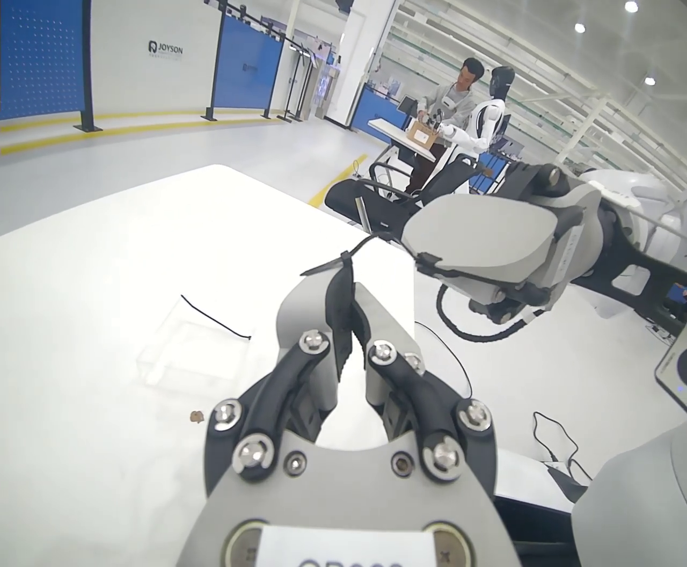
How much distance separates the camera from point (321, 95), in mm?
Approximately 4713 mm.
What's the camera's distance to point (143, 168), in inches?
Maybe 67.2 in.
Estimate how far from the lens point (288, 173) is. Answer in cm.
276.4 cm, roughly.
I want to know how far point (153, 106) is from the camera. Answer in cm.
213.2 cm or so.
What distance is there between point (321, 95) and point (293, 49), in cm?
roughly 115.9 cm
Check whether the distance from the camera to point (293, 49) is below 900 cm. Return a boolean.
true
